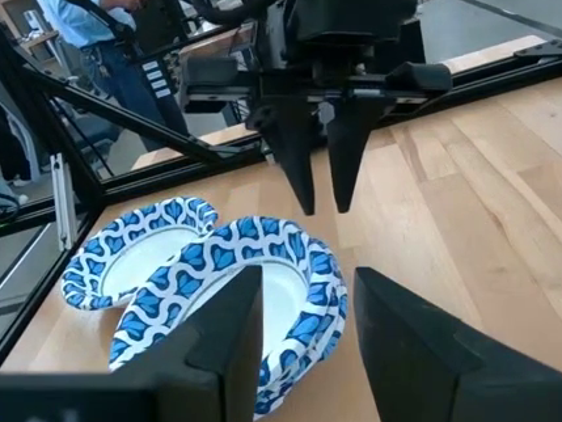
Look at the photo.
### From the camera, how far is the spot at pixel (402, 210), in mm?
444 millimetres

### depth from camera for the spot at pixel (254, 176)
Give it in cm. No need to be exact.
62 centimetres

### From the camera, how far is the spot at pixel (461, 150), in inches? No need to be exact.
20 inches

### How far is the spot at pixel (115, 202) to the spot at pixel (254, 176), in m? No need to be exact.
0.25 metres

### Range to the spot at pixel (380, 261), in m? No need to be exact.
0.39 metres

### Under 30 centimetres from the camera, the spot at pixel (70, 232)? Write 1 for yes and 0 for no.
0

